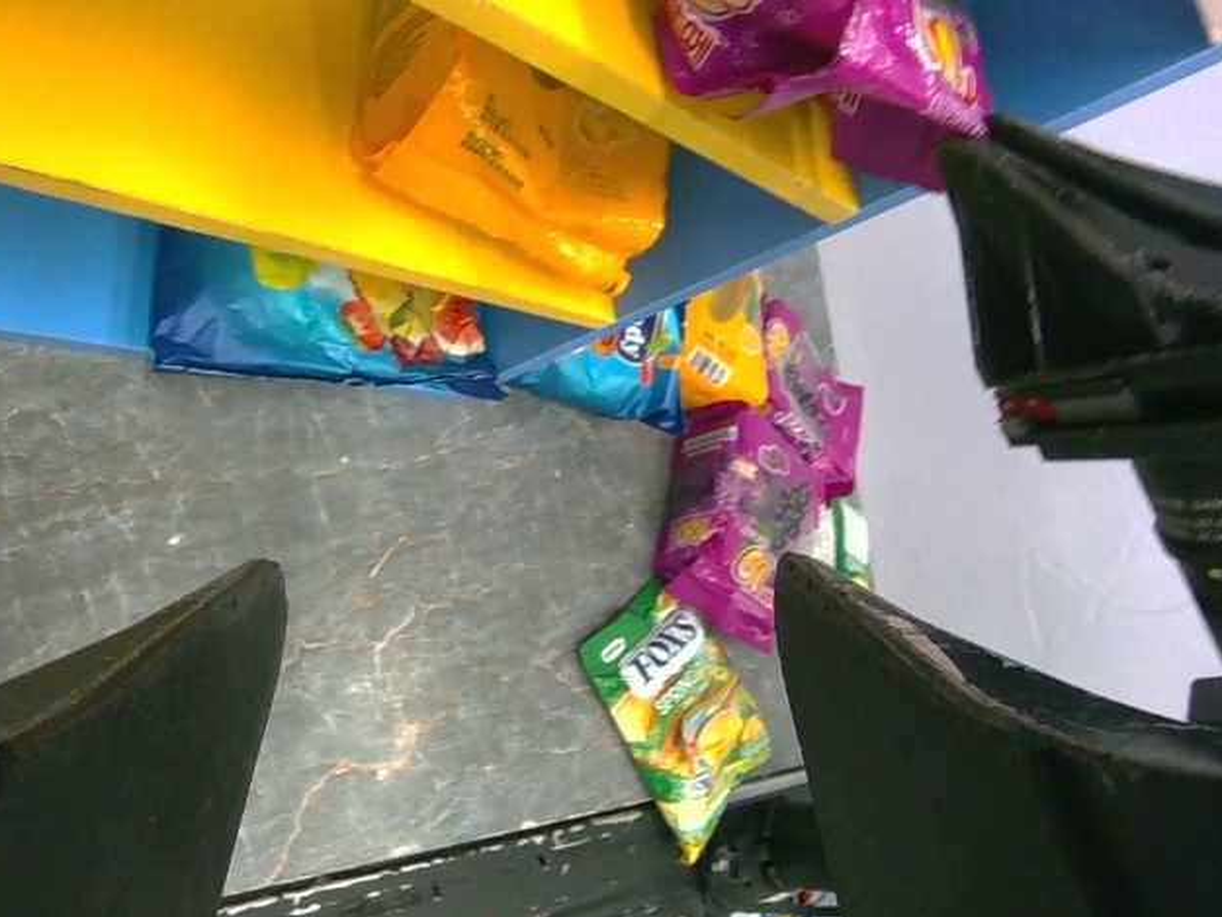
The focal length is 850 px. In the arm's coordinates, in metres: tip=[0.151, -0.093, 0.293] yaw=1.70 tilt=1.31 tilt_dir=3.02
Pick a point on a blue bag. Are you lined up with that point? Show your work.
Blue bag: pixel (266, 313)
Going straight down, the gripper lands at: (60, 686)
Gap right in the image ≈ 0.052 m
Gap up in the image ≈ 0.175 m
Image right, in the arm's axes = (cos(yaw), sin(yaw)) = (cos(1.70), sin(1.70)) = (-0.129, 0.992)
Image up, in the arm's axes = (-sin(yaw), cos(yaw)) = (-0.992, -0.129)
Move = gap right * image right + gap up * image up = 0.052 * (-0.129, 0.992) + 0.175 * (-0.992, -0.129) = (-0.180, 0.029) m
Target = tip + move = (0.151, -0.093) + (-0.180, 0.029) = (-0.029, -0.064) m
Length of the move = sqrt((-0.180)^2 + 0.029^2) = 0.182 m
Lined up (within 0.02 m)? 0.182 >= 0.02, so no
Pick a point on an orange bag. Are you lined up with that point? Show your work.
Orange bag: pixel (485, 141)
Going straight down, the gripper lands at: (60, 686)
Gap right in the image ≈ 0.062 m
Gap up in the image ≈ 0.186 m
Image right, in the arm's axes = (cos(yaw), sin(yaw)) = (cos(1.70), sin(1.70)) = (-0.129, 0.992)
Image up, in the arm's axes = (-sin(yaw), cos(yaw)) = (-0.992, -0.129)
Move = gap right * image right + gap up * image up = 0.062 * (-0.129, 0.992) + 0.186 * (-0.992, -0.129) = (-0.193, 0.038) m
Target = tip + move = (0.151, -0.093) + (-0.193, 0.038) = (-0.042, -0.055) m
Length of the move = sqrt((-0.193)^2 + 0.038^2) = 0.197 m
Lined up (within 0.02 m)? 0.197 >= 0.02, so no
